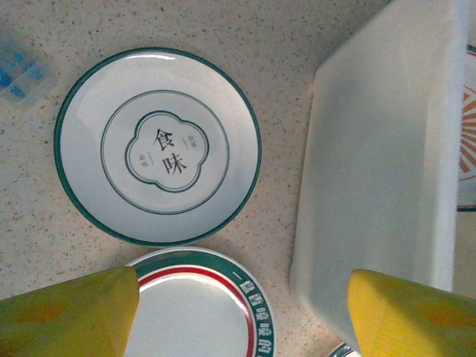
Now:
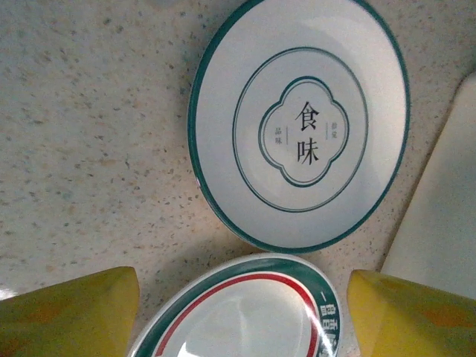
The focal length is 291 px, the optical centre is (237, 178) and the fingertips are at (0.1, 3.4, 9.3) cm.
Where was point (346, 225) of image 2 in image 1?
[233, 208]
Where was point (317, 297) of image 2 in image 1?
[231, 277]
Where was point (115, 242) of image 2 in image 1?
[41, 274]
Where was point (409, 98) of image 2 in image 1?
[245, 97]
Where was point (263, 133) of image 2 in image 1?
[130, 163]
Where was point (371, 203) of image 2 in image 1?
[248, 185]
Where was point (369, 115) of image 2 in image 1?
[221, 120]
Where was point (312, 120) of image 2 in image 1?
[168, 140]
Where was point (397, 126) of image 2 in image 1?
[246, 119]
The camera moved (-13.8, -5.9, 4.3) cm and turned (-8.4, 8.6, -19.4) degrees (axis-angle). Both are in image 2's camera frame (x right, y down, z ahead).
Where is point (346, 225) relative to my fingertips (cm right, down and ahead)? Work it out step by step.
Match in image 1: (233, 208)
Lens distortion: small
With the camera's turn undone = (233, 208) rotated by (8.4, -8.6, 19.4) degrees = (187, 156)
Parallax in x = 187 - 346 = -159 px
Pixels from centre = 187 - 237 = -50 px
Depth = (focal length * move right - pixels from centre * move ahead) / parallax = (291 * (-13.8) - (-50) * 4.3) / (-159) = (-4015.8 - (-215)) / (-159) = -3800.8 / (-159) = 23.9 cm
Right of the camera = (x - centre x) * depth / focal length = (346 - 237) * 23.9 / 291 = 9.0 cm
Down from the camera = (y - centre y) * depth / focal length = (225 - 178) * 23.9 / 291 = 3.9 cm
Offset = (right, down, depth) - fingertips = (9.0, 3.9, 23.9) - (0.1, 3.4, 9.3) = (8.9, 0.5, 14.6) cm
Between the fingers? no
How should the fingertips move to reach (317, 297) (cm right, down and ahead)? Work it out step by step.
Match in image 1: (231, 277)
Lens distortion: small
With the camera's turn undone = (231, 277) rotated by (8.4, -8.6, 19.4) degrees = (163, 219)
Parallax in x = 163 - 317 = -154 px
Pixels from centre = 163 - 237 = -74 px
Depth = (focal length * move right - pixels from centre * move ahead) / parallax = (291 * (-13.8) - (-74) * 4.3) / (-154) = (-4015.8 - (-318.2)) / (-154) = -3697.6 / (-154) = 24.0 cm
Right of the camera = (x - centre x) * depth / focal length = (317 - 237) * 24.0 / 291 = 6.6 cm
Down from the camera = (y - centre y) * depth / focal length = (297 - 178) * 24.0 / 291 = 9.8 cm
Offset = (right, down, depth) - fingertips = (6.6, 9.8, 24.0) - (0.1, 3.4, 9.3) = (6.5, 6.4, 14.7) cm
Between the fingers? no
